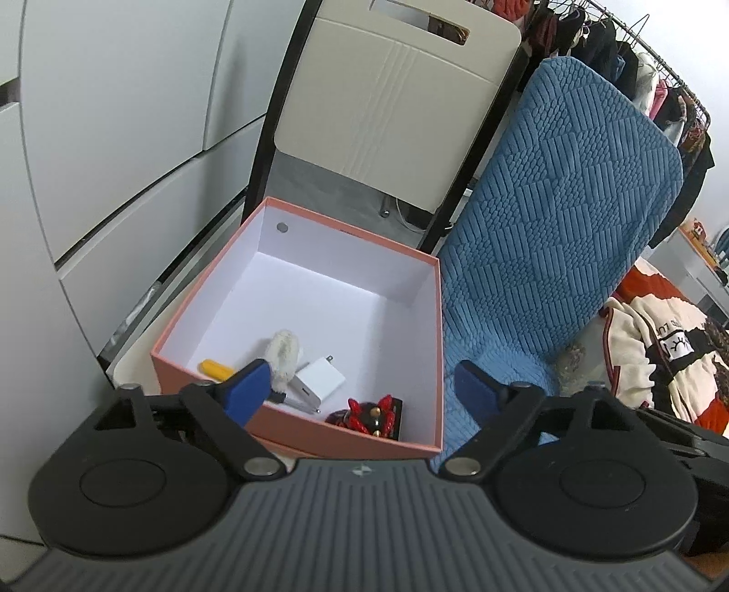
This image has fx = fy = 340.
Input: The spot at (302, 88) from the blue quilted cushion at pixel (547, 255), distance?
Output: 49.8 cm
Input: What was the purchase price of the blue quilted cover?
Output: Cannot be determined from the photo
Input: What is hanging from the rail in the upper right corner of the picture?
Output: Clothes
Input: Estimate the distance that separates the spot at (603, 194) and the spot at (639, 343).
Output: 30.6 cm
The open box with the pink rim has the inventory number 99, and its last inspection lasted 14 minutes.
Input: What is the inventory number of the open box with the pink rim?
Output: The inventory number of the open box is 99.
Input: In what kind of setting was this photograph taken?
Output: An indoor room
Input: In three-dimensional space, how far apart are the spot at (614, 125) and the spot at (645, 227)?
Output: 19.9 cm
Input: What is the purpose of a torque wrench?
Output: A torque wrench is used to tighten a fastener to a specified torque.
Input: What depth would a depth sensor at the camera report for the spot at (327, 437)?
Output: 31.9 cm
